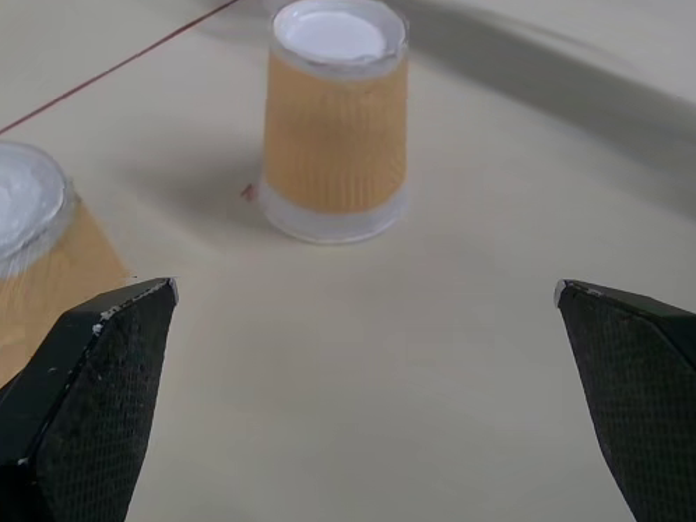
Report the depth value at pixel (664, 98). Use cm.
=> ~33.0cm
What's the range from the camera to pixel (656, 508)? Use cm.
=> ~7.7cm
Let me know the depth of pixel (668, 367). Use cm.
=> ~7.3cm
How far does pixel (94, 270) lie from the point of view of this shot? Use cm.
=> ~16.2cm
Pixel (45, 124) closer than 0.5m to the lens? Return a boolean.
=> true
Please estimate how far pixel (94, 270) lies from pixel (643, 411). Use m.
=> ~0.145m
